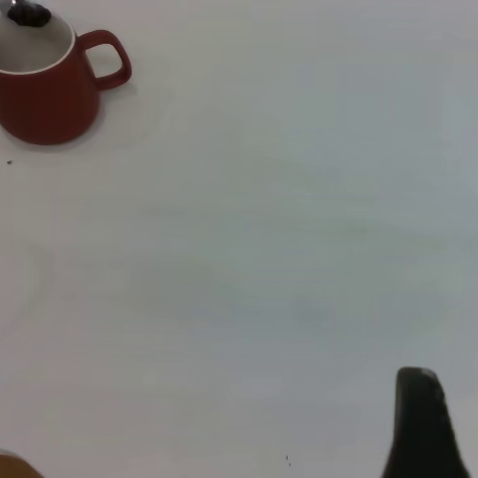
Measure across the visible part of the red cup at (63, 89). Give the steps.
Real size ≈ 10.2 cm
Edge pixels: (63, 21), (63, 141)
Size in the image = 141 - 21 = 120 px
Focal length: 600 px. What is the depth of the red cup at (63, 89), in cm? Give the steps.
Distance = focal length × real size / size in the image = 600 × 10.2 / 120 = 51.0 cm
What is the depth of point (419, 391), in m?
0.113
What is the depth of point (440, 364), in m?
0.482
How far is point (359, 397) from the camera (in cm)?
46.5
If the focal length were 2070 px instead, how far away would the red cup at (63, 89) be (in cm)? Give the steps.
Distance = focal length × real size / size in the image = 2070 × 10.2 / 120 = 175.9 cm
